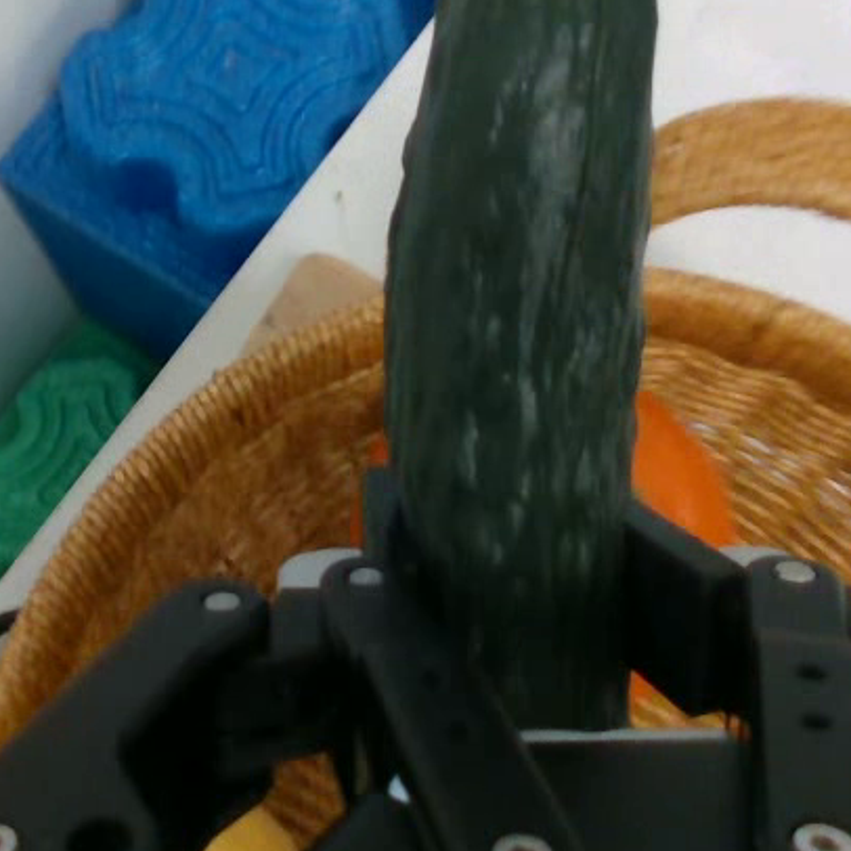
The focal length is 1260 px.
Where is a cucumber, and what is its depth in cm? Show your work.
Pixel: (525, 309)
Endpoints: (385, 298), (643, 310)
Apparent span = √((643 - 385)² + (310 - 298)²) = 258 px
True span ≈ 3.1 cm
Depth = focal length × true span / apparent span = 1260 × 3.1 / 258 = 15.1 cm
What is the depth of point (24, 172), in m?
0.533
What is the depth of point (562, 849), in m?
0.093
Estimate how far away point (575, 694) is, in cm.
15.6
